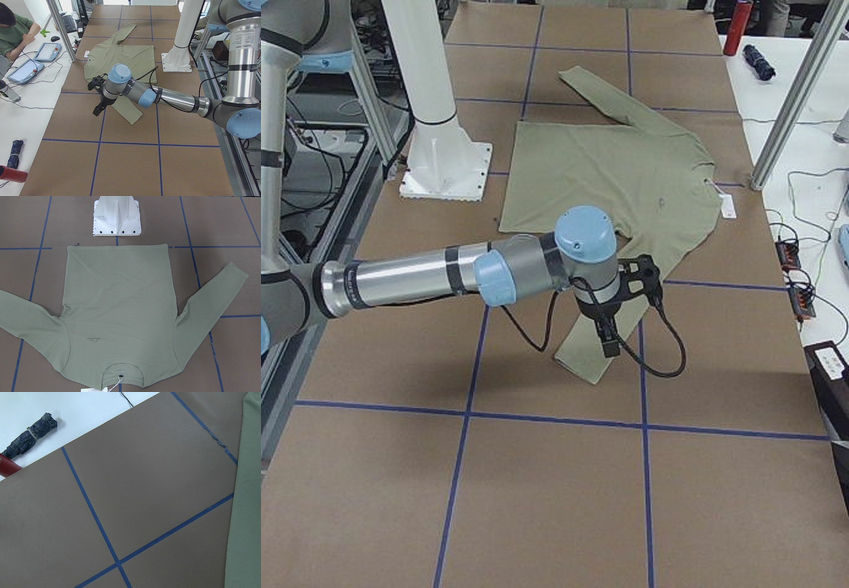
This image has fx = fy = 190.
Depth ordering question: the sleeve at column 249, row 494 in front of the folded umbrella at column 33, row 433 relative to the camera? Yes
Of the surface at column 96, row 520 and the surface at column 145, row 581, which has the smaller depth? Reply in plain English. Looks like the surface at column 145, row 581.
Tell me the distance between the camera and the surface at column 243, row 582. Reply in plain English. It's roughly 41.4cm from the lens.
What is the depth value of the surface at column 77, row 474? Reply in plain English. It's about 57.0cm away.
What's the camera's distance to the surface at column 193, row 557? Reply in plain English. I'd say 44.6cm.
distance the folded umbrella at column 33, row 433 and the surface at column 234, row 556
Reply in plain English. They're about 77.1cm apart.
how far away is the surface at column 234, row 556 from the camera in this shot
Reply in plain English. The depth is 43.4cm.
